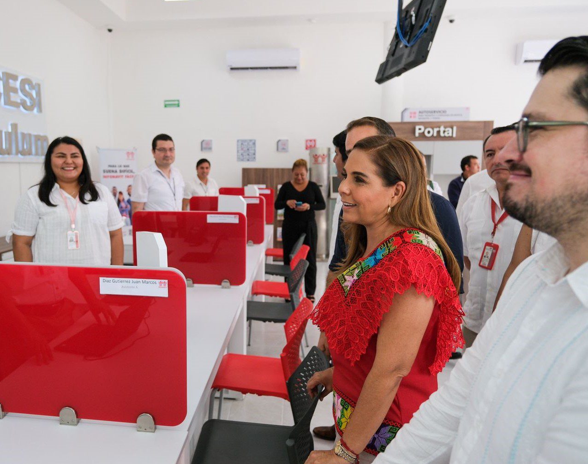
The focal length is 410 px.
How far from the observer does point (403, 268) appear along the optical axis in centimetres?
101

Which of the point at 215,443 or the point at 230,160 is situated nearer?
the point at 215,443

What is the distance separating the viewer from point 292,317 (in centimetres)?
202

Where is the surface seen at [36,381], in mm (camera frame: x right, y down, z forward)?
(-724, 420, 1148)

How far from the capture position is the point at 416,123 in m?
6.25

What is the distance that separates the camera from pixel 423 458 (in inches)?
31.5

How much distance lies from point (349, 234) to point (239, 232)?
43.2 inches

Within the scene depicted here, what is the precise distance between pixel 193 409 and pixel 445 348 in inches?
28.8

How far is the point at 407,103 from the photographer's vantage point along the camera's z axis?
675 cm

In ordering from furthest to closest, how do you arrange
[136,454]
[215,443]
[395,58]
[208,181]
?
[208,181], [395,58], [215,443], [136,454]

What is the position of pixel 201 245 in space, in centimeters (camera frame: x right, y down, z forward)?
(-55, 8, 244)

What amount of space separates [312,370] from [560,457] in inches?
40.8

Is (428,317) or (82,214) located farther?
(82,214)

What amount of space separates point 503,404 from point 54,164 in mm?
2613

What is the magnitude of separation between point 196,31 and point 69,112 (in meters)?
2.50

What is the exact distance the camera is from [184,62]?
6.88 metres

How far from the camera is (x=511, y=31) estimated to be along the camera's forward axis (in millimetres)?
6500

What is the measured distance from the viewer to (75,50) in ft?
19.3

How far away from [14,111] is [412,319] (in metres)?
4.98

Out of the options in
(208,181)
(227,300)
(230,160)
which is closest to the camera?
(227,300)

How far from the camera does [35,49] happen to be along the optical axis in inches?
194

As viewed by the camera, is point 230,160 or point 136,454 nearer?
point 136,454

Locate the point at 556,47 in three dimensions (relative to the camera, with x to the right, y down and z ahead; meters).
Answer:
(0.37, -0.26, 0.59)
